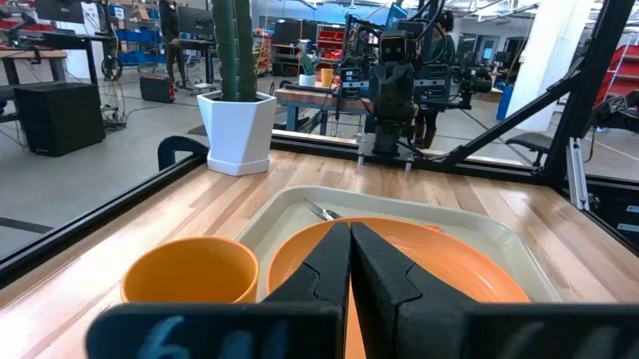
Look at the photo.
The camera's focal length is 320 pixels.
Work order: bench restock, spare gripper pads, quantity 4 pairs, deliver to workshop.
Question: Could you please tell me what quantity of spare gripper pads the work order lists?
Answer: The work order lists 4 pairs of spare gripper pads.

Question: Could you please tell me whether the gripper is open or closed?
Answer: The gripper appears to be closed.

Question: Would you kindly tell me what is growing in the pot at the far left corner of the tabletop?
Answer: A green cactus.

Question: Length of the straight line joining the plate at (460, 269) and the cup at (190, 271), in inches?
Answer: 11.2

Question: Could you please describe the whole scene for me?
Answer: A wooden tabletop holds a pale tray with an orange plate and a silver utensil on it, along with an orange cup and a cactus in a white pot. A black gripper is in the foreground. Behind the table is a large workshop-like room with robotic equipment, desks and shelves.

